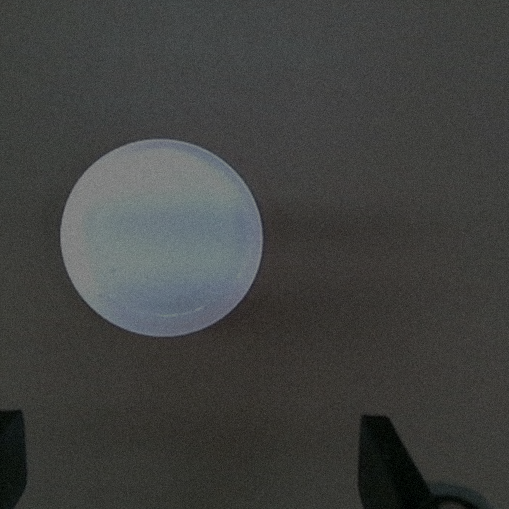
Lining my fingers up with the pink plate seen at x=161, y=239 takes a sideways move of 0.05 m left.
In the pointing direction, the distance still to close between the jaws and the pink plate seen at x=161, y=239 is 0.38 m.
